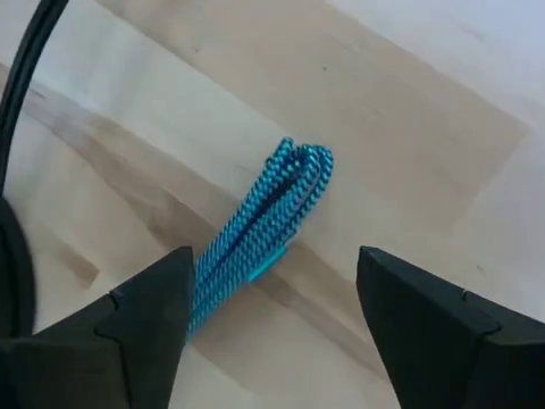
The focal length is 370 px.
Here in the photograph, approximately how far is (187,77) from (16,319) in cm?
12.2

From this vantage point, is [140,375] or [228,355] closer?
[140,375]

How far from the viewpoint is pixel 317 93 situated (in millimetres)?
131

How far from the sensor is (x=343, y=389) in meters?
0.13

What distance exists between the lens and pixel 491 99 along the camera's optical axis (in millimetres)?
123

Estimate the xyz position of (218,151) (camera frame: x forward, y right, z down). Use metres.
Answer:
(0.137, -0.020, -0.020)

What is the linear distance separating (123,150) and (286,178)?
6.7 centimetres

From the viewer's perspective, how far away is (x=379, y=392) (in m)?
0.13

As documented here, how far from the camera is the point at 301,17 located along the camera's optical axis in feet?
0.43

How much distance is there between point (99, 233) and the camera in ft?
0.48

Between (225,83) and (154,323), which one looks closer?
(154,323)

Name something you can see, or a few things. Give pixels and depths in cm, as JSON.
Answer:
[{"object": "table", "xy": [432, 135], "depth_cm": 12.6}]

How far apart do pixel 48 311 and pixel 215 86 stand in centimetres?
11.8

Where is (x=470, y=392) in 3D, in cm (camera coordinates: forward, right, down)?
(6.5, 3.4, 3.2)

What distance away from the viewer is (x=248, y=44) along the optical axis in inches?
5.27

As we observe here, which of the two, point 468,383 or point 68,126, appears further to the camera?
point 68,126

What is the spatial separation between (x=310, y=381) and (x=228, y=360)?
3.1cm

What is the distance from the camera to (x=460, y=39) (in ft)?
0.40
